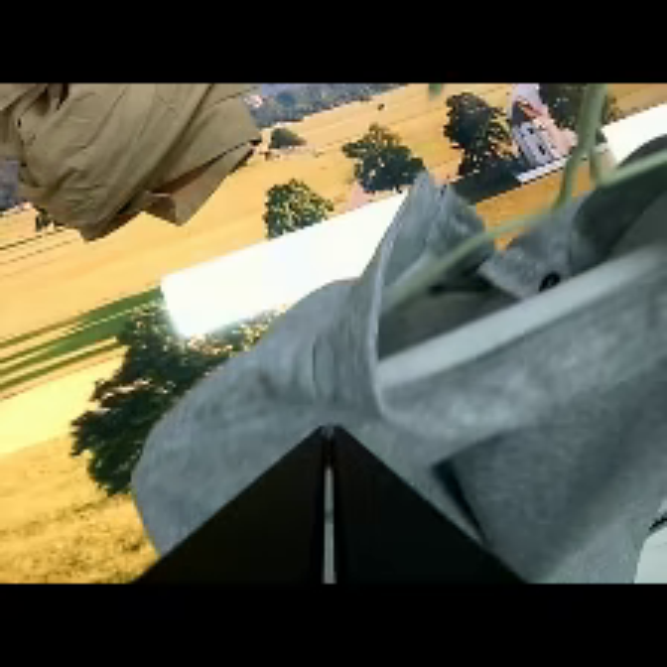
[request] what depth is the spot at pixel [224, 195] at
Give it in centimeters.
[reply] I'd say 68.0 cm.
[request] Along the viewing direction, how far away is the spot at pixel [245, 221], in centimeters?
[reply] Approximately 67.3 cm.
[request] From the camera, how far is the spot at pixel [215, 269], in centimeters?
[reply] Maybe 65.4 cm.
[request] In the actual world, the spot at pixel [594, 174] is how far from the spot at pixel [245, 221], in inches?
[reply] Roughly 14.2 in.
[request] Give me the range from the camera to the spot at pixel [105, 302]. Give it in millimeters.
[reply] Roughly 634 mm.
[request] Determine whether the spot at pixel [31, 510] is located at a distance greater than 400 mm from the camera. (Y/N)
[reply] Y
